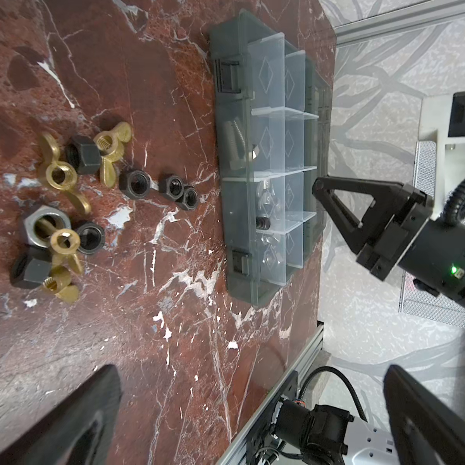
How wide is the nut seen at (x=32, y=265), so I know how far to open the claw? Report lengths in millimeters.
21 mm.
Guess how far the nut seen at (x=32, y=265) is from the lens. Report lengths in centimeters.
14.8 cm.
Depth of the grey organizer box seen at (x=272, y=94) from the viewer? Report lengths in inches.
12.3 in.
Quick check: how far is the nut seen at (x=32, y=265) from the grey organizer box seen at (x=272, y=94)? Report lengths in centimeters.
28.0 cm.
